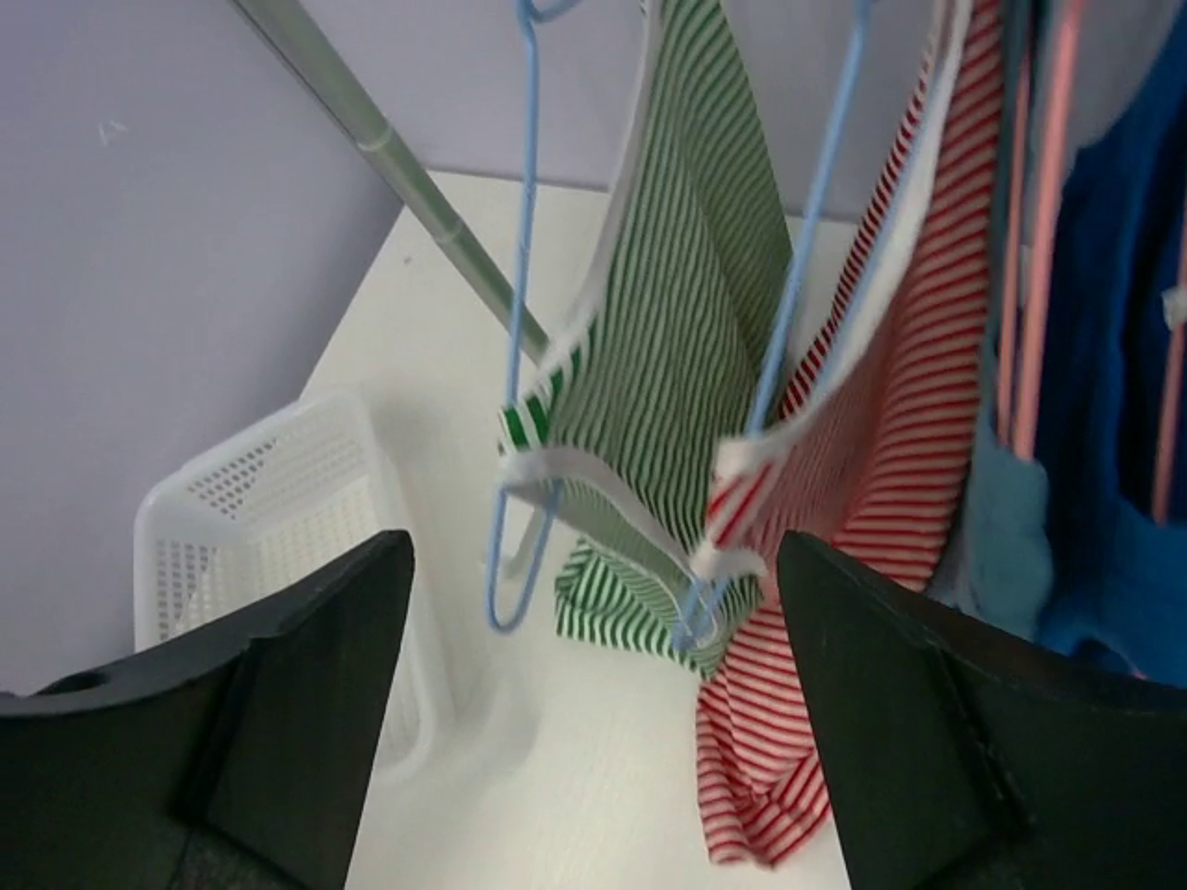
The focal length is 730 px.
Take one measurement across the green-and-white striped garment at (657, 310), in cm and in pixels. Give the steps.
Physical size ≈ 43.0 cm
Edge pixels: (558, 623), (739, 56)
Size in pixels = √((739 - 558)² + (623 - 56)²) = 595 px
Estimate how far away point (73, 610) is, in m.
0.708
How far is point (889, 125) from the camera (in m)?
0.542
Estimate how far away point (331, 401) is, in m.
0.657
